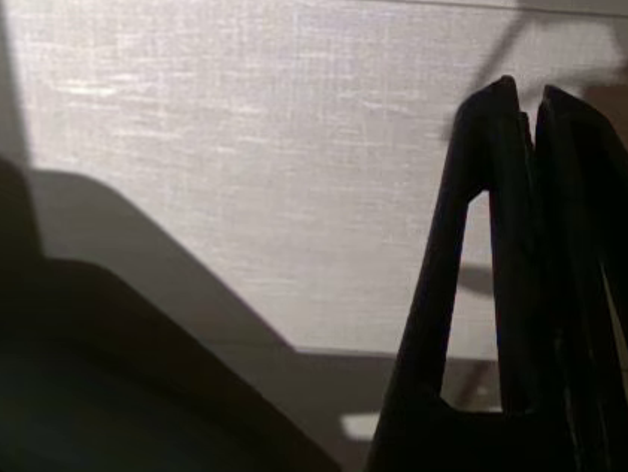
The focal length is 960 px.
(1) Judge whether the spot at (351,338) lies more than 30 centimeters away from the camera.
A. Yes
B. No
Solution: A
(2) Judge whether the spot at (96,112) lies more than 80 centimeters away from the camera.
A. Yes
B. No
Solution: B
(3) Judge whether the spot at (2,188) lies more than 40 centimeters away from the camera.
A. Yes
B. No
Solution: A
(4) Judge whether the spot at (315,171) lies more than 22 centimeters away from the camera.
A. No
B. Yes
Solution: B
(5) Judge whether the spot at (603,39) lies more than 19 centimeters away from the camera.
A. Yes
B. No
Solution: A
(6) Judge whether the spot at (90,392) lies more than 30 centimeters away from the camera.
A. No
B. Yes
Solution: B
